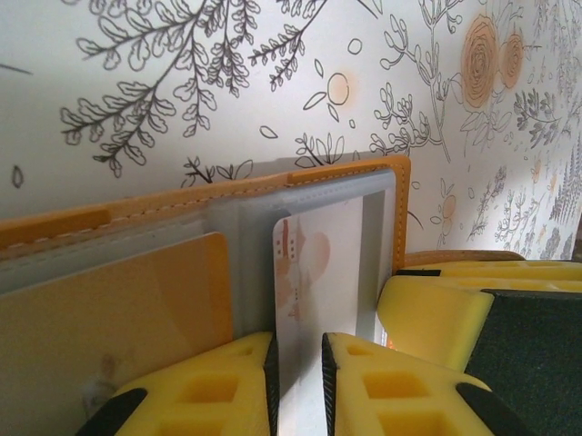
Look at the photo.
Prompt: Note to self: check how much farther point (456, 46) is from the camera than point (340, 385). Answer in mm. Return JSON.
Response: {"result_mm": 78}

Prompt: Is the camera closer to point (197, 351) than to point (363, 64)? Return JSON.
Response: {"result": true}

Prompt: Would you say point (251, 18) is behind point (560, 281), depth-wise, from the camera's view? Return JSON.
Response: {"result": false}

